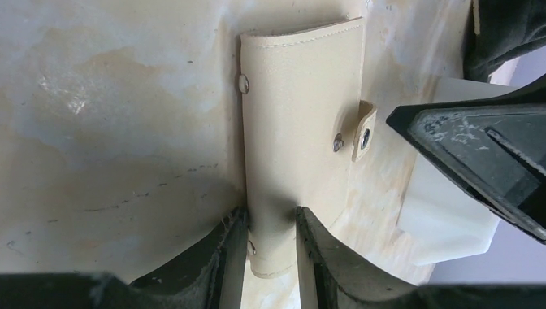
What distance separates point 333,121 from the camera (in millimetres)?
157

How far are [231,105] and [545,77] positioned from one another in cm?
20.2

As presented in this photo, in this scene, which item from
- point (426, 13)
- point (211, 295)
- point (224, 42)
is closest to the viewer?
point (211, 295)

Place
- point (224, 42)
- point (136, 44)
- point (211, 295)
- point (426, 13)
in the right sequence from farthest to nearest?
point (426, 13), point (224, 42), point (136, 44), point (211, 295)

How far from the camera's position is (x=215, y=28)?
11.5 cm

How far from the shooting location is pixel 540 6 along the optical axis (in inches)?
11.92

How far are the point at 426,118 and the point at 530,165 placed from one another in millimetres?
56

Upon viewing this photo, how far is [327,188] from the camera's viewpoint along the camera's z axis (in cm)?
17.4

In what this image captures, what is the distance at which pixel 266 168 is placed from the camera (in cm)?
13.5

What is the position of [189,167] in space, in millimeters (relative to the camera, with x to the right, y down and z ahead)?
(-29, 4, 123)

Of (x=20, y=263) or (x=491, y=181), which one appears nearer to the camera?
(x=20, y=263)

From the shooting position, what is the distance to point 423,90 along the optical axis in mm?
288

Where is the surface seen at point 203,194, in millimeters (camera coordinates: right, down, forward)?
(-26, 15, 132)

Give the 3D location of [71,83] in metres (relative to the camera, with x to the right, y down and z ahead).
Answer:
(-0.050, -0.018, 0.086)

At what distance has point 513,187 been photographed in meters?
0.17

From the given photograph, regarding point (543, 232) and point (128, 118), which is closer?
point (128, 118)

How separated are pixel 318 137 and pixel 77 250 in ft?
0.32

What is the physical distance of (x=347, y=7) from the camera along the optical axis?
0.17m

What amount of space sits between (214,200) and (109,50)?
6.7cm

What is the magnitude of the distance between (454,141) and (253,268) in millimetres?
115

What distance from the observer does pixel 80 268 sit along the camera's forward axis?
3.99 inches

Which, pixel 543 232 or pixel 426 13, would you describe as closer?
pixel 543 232
